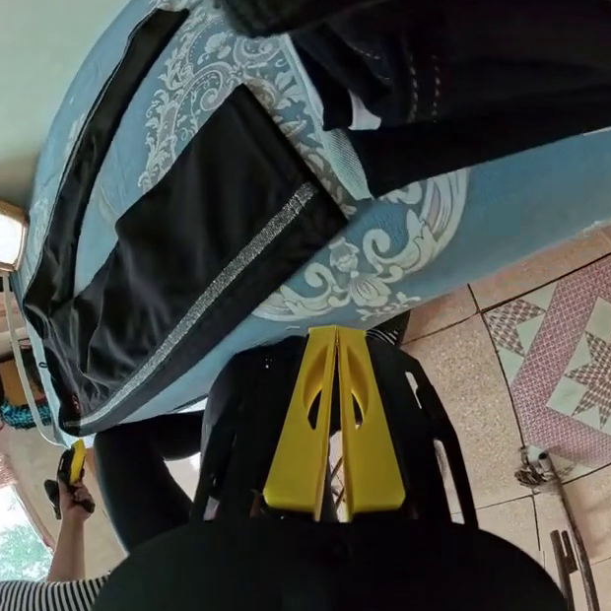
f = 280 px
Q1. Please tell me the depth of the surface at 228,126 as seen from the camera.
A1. 19.6cm

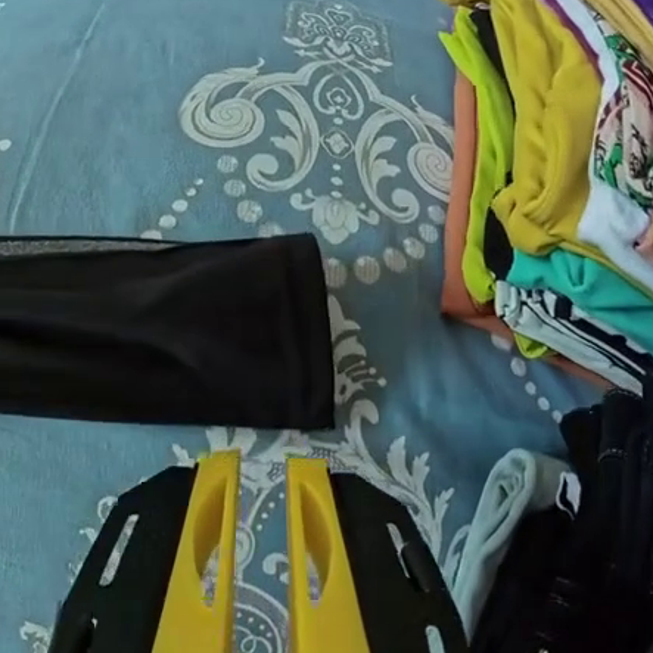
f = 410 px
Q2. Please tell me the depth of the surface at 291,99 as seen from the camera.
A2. 30.6cm

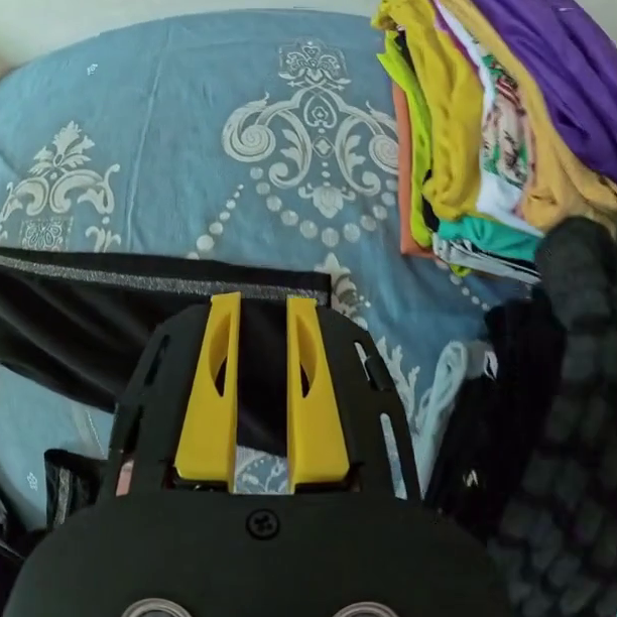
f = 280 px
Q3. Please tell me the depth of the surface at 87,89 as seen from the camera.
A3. 25.9cm

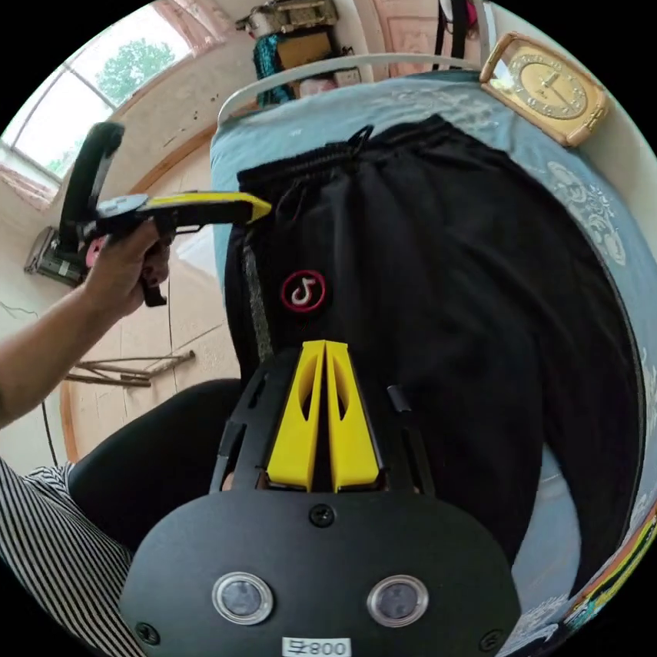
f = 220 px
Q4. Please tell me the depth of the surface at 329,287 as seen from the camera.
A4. 19.9cm

